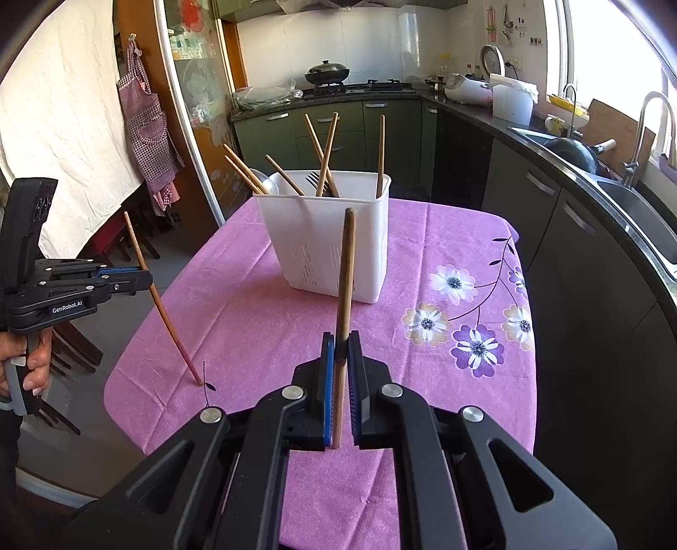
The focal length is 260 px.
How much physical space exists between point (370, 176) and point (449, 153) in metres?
1.252

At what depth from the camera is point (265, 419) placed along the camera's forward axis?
0.067 meters

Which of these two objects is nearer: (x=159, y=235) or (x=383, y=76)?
(x=383, y=76)

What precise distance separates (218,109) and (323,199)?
5.367 ft

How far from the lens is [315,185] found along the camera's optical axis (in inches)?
11.65

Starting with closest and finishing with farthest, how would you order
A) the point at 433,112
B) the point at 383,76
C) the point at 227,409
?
the point at 227,409 → the point at 433,112 → the point at 383,76

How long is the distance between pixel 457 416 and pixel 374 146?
1873 mm

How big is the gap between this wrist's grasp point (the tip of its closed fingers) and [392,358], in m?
0.181

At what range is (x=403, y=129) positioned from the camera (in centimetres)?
154.7

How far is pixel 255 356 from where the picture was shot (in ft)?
1.014

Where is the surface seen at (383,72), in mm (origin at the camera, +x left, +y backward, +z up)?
(-398, -1638, 1711)

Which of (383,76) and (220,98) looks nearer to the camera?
(220,98)

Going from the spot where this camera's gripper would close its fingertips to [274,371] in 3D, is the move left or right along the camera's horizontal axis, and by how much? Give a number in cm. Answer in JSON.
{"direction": "left", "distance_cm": 7.4}

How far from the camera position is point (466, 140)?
3.199 feet

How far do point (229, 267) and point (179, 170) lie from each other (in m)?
1.130

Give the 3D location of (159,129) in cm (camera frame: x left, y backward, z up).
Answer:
(88.1, -91.9, 75.0)

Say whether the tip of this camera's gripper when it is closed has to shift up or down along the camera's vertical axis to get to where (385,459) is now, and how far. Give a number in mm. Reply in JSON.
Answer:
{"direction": "down", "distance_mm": 141}

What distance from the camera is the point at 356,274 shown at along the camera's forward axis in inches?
12.07

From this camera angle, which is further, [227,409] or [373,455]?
[227,409]

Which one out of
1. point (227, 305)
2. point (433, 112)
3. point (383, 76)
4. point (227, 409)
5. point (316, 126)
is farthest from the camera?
point (383, 76)

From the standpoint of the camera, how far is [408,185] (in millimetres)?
1891

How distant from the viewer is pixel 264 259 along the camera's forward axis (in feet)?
1.436

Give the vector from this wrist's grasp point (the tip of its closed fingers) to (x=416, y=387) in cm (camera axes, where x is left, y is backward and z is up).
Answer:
(-8.7, -12.9, -8.2)

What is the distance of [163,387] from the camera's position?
0.281 m

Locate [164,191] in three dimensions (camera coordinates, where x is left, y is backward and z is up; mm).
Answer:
(929, -1131, 477)

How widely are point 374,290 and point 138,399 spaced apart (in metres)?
0.374

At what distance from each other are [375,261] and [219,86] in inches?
70.49
